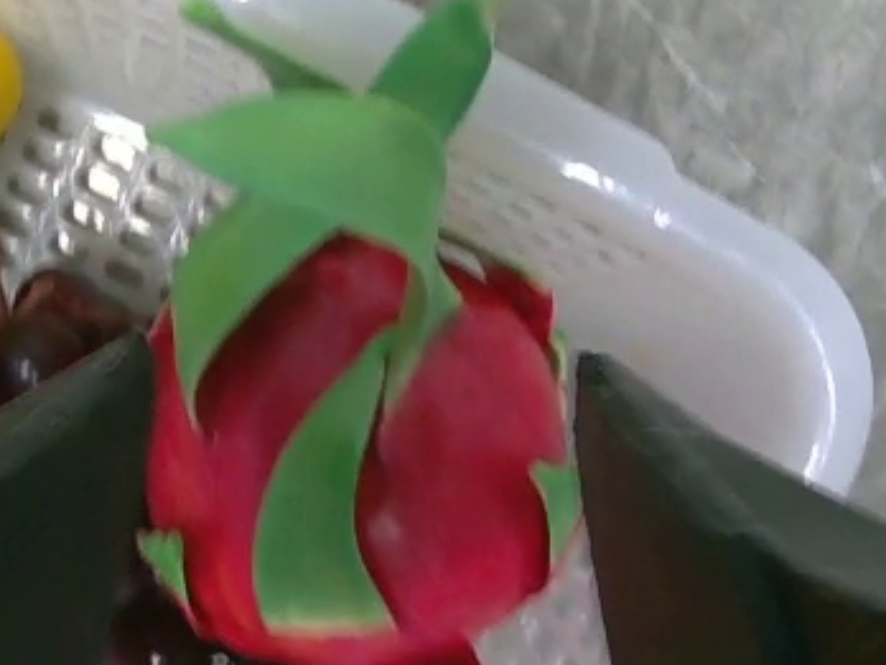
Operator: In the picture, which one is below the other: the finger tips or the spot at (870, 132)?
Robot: The finger tips.
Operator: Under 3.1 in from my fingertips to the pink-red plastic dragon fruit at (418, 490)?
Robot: Yes.
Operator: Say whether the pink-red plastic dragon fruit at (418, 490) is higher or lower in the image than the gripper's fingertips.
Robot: Lower.
